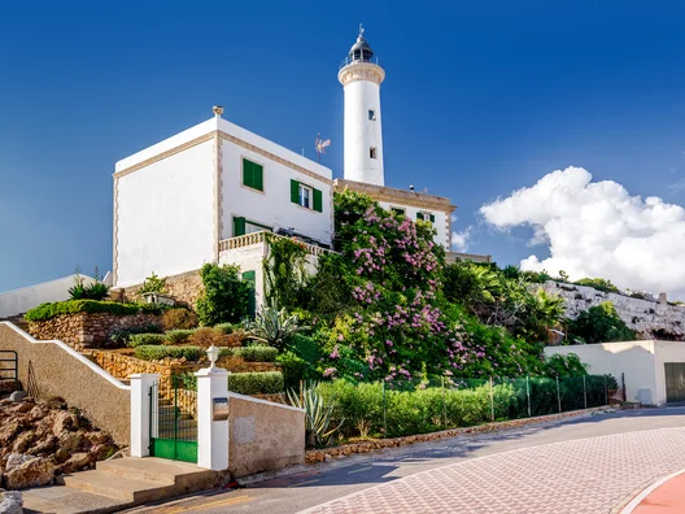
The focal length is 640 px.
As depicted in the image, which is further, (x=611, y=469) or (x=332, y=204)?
(x=332, y=204)

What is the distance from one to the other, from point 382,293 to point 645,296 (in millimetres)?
30618

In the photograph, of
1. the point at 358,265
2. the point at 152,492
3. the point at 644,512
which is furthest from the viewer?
the point at 358,265

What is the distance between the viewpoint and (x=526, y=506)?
29.8 feet

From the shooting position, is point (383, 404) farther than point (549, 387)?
No

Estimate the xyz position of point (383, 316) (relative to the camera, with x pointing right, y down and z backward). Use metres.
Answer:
(1.54, 2.23, -24.26)

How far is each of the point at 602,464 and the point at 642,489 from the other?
2.49 m

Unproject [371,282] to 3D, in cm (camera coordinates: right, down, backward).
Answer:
(117, 101, -2568)

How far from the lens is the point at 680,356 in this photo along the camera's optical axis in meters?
31.6

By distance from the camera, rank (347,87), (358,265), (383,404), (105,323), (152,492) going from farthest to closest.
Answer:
(347,87) > (358,265) > (105,323) > (383,404) > (152,492)

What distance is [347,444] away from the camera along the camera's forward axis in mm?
14914

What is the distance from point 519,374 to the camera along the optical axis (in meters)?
26.7

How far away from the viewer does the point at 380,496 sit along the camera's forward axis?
9942 millimetres

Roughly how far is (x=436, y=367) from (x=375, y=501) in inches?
579

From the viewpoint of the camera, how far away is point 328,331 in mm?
21800

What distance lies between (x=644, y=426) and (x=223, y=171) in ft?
55.7

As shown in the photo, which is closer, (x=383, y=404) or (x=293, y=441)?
(x=293, y=441)

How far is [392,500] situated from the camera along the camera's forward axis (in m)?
9.64

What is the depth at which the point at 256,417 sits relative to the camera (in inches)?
483

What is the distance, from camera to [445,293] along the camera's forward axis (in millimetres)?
33093

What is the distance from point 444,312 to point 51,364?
54.6 ft

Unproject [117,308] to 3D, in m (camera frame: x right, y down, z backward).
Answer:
(-7.36, 1.67, -21.06)

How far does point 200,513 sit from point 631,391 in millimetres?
25644
